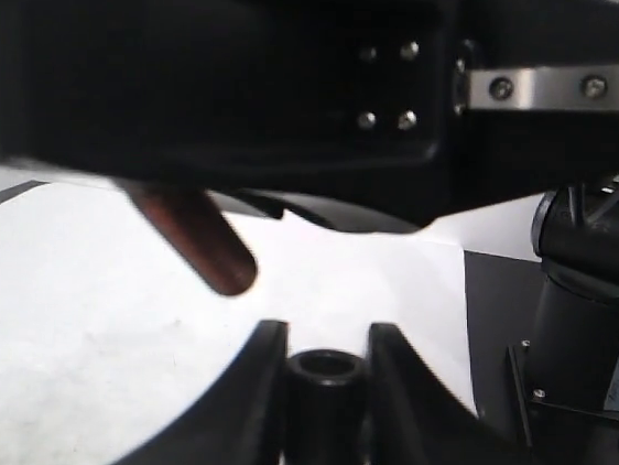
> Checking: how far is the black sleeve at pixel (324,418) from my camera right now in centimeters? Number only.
10.2
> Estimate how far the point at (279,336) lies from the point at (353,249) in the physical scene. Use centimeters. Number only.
57.4
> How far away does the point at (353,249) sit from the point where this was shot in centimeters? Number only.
67.8
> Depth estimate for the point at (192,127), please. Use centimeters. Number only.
6.2
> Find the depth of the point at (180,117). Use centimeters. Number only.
6.1
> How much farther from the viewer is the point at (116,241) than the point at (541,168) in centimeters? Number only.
53.8
